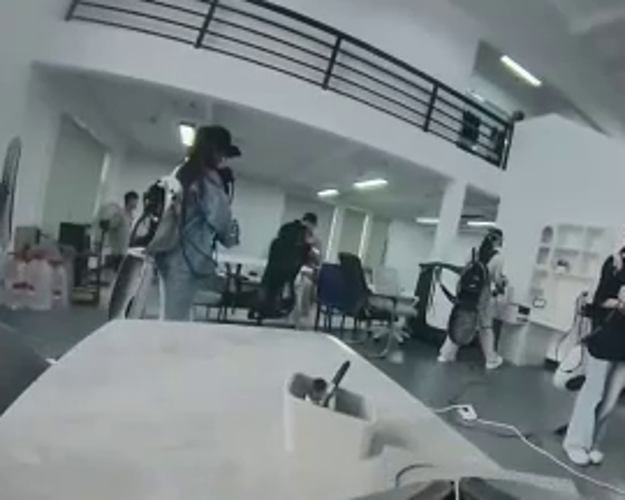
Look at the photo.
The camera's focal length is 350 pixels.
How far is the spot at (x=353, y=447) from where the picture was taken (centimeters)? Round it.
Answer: The spot at (x=353, y=447) sits about 40 cm away.
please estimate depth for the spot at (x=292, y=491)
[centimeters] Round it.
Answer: It's about 36 cm away.
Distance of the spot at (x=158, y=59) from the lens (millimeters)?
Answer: It's 3501 mm away.
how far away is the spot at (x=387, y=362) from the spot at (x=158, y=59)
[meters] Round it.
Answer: Best guess: 3.75 m.
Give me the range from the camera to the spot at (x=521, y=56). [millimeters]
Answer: Looks like 4689 mm.
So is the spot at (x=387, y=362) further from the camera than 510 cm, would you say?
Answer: No.
